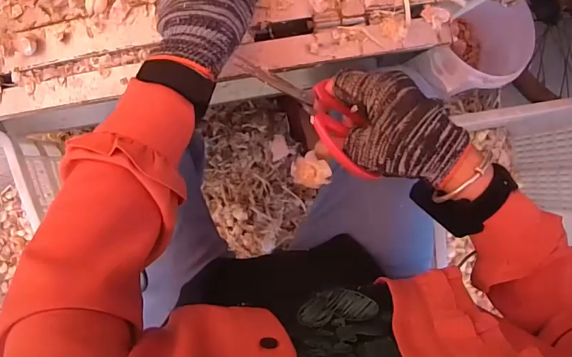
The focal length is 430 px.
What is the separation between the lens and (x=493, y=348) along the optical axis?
0.801 feet

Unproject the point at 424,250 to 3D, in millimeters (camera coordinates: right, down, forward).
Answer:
(174, 95, 525)

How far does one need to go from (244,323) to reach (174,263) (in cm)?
19.5

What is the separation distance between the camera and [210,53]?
34.0cm

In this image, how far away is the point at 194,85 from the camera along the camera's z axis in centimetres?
33.6

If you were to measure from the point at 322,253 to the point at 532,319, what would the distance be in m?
0.28

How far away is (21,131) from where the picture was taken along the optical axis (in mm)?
659

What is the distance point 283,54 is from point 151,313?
319mm

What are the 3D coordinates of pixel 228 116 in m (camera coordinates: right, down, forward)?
(-0.114, -0.123, 0.856)

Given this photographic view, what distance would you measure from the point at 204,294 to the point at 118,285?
197 mm

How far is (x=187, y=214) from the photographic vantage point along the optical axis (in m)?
0.50

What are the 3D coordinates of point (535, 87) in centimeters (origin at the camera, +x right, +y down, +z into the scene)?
(61.2, -19.2, 91.7)

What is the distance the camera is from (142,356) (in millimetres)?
236

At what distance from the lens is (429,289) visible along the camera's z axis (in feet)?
1.04

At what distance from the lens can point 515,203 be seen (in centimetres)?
32.7

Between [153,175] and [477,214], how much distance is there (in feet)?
0.86

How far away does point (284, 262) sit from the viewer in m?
0.50
